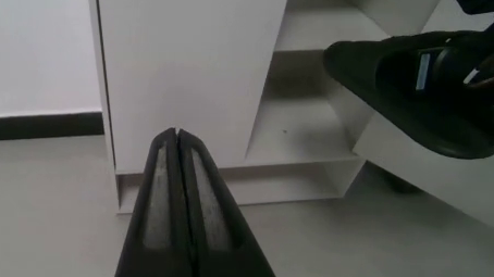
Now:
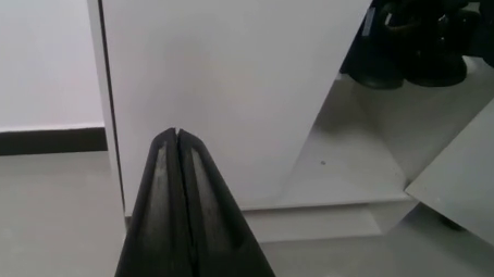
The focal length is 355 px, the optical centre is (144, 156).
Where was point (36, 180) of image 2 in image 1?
[36, 159]
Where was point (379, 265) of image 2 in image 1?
[335, 221]
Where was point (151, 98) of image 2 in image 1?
[137, 59]
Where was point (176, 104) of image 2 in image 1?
[156, 65]
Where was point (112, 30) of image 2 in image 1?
[107, 2]
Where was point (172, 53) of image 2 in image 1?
[151, 21]
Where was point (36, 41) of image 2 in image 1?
[39, 33]
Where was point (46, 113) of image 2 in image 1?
[45, 98]
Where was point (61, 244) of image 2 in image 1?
[60, 210]
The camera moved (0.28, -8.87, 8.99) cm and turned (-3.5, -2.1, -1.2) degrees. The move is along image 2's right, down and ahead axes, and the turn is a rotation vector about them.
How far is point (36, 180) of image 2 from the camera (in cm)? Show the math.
Same point in image 1: (36, 159)
Lens distortion: small
Without the rotation = (36, 159) rotated by (3.5, 2.1, 1.2) degrees = (50, 135)
Disparity in y = 135 − 180 = -45 px
Pixels from centre = 135 − 156 = -21 px
Depth = (focal length × move down − pixels from centre × move ahead) ÷ disparity = (355 × (-8.87) − (-21) × 8.99) ÷ (-45) = (-3148.85 − (-188.79)) ÷ (-45) = -2960.06 ÷ (-45) = 65.8 cm
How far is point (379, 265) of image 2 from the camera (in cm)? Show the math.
Same point in image 1: (335, 221)
Lens distortion: too large to triangulate
Depth by eye ≈ 56.6 cm
